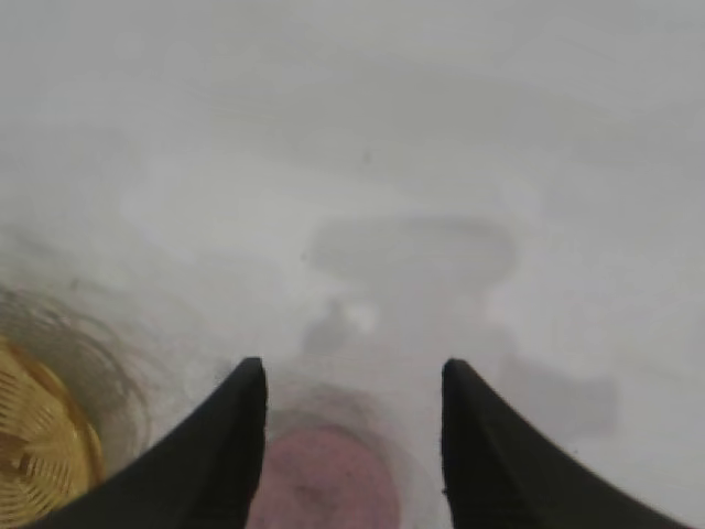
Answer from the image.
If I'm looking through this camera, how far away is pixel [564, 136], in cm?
22.6
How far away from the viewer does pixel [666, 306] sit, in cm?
21.5
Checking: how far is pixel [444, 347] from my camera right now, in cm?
22.3
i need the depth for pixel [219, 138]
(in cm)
24.4
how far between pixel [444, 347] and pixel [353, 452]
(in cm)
5.4
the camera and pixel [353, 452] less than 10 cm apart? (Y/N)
N
